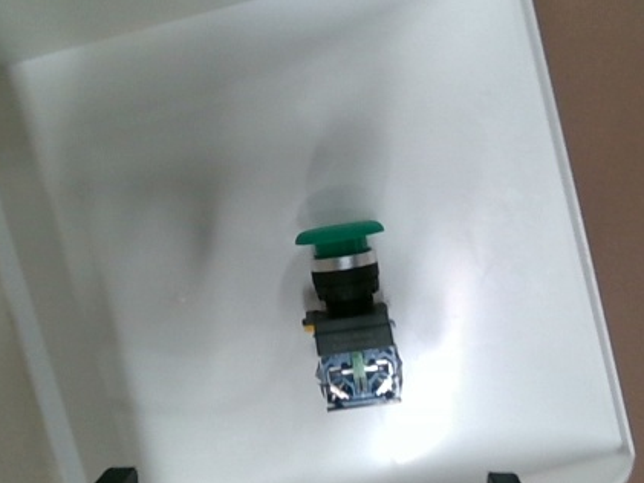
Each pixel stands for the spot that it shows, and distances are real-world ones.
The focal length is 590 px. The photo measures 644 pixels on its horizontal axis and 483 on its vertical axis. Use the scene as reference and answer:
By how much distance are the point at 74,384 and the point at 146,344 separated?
0.038 metres

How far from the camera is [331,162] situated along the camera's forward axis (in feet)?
0.935

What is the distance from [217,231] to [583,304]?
0.179 m

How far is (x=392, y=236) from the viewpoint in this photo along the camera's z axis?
0.282 meters

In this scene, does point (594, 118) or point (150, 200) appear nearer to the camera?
point (150, 200)

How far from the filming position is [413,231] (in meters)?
0.282

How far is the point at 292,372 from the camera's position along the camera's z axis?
0.284m

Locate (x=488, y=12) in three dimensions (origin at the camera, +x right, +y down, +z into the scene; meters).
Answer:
(0.079, -0.108, 0.280)

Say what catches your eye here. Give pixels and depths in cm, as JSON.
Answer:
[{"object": "button", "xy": [351, 318], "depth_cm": 25.2}, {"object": "shallow white tray", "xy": [170, 178], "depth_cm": 29.0}]

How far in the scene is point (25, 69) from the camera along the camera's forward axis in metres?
0.292

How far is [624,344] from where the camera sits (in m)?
0.337

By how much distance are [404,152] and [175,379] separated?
15.6 centimetres

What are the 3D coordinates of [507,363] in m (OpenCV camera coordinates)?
(0.089, 0.058, 0.277)

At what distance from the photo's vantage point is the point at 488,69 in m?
0.280

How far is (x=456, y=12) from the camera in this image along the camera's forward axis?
0.281m

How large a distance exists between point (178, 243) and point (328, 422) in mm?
113

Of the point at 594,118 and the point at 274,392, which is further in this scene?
the point at 594,118
